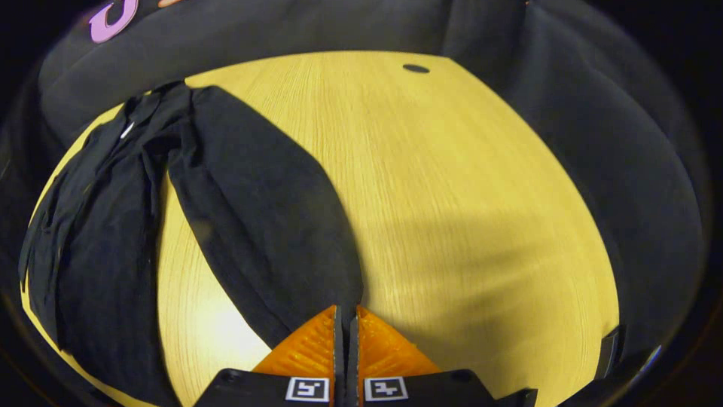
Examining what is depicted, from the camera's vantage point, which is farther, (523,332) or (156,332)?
(523,332)

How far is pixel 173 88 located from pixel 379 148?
17.76 inches

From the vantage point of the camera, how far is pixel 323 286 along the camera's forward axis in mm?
156

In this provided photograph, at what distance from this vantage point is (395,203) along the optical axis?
224mm

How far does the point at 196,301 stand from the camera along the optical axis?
0.489ft

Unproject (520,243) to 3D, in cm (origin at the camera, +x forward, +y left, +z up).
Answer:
(20.6, -15.7, -3.9)

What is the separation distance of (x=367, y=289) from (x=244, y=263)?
9.4cm

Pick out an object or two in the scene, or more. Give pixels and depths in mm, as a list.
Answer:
- table (468,203): 231 mm
- garment (257,203): 199 mm

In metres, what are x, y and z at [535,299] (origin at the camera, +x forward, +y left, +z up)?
(0.171, -0.163, -0.091)

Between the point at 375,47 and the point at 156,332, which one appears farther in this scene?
the point at 375,47

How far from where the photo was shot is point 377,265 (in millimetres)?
185

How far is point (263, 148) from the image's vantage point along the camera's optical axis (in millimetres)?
244

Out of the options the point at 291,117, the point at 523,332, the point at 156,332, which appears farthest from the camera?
the point at 291,117

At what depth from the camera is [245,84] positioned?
0.398 metres

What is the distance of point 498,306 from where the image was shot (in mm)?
168

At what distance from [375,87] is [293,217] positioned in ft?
1.025

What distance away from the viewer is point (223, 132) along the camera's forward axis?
26.0 cm
